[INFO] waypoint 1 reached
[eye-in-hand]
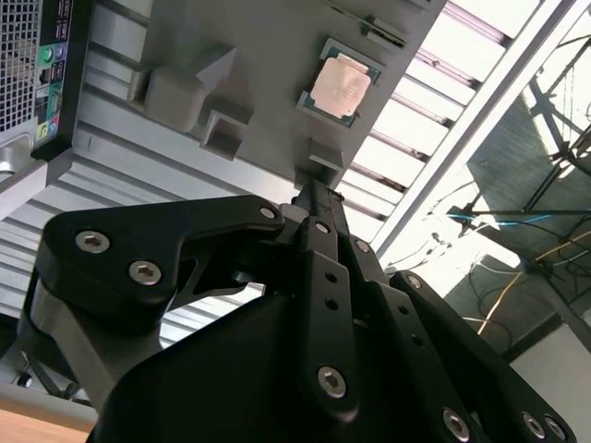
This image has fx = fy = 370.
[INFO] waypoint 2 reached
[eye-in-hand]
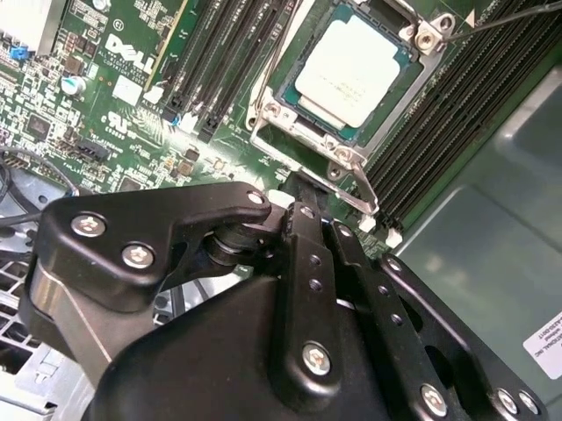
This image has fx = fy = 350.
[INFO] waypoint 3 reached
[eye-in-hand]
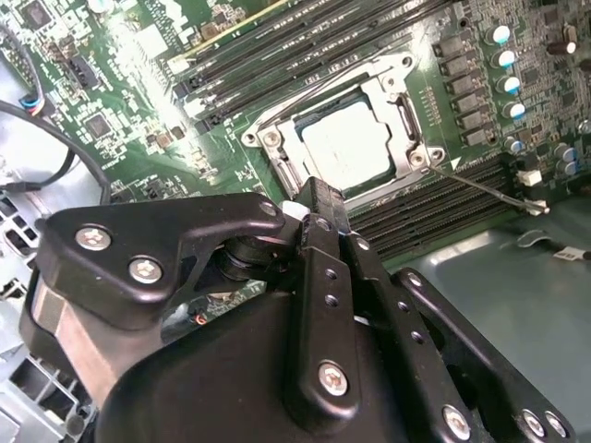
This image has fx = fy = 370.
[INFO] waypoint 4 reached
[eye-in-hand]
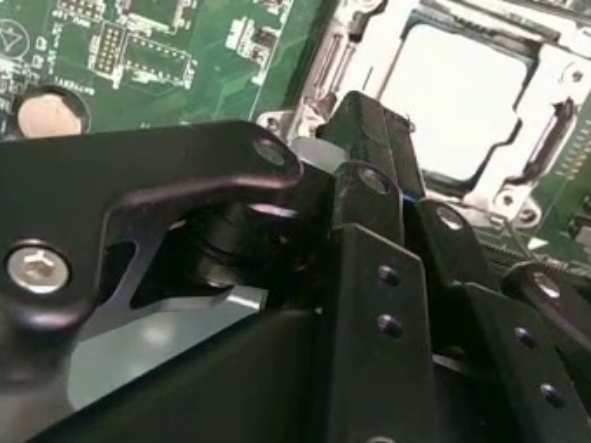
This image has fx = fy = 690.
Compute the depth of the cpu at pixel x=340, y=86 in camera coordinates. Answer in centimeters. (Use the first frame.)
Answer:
31.6
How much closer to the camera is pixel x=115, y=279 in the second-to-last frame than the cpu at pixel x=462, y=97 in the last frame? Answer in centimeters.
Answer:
14.6
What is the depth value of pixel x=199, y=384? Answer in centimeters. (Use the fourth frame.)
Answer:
7.3
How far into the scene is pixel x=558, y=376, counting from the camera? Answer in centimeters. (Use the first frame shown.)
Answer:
151.3
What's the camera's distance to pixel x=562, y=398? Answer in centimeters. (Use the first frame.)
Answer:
147.0
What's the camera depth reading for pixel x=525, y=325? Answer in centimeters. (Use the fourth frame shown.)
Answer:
9.7
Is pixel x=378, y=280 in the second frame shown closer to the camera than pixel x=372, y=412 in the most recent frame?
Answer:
No
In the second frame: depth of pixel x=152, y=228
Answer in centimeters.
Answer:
7.8
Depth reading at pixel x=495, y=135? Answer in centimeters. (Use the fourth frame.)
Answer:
21.8
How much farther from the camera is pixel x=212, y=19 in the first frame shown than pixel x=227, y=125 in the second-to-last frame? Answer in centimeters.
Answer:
9.8
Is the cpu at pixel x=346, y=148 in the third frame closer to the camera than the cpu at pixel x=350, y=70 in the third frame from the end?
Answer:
No
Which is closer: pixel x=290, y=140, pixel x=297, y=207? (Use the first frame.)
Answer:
pixel x=297, y=207
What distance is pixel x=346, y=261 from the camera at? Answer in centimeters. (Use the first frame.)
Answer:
12.0
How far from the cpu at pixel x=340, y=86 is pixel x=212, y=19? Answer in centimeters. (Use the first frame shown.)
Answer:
12.2
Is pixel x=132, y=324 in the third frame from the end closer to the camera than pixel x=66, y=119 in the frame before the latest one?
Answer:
Yes
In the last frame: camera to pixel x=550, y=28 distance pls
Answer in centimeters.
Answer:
20.6
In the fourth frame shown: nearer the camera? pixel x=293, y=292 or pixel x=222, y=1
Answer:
pixel x=293, y=292
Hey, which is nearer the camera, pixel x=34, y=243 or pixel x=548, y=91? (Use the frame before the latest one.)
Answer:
pixel x=548, y=91
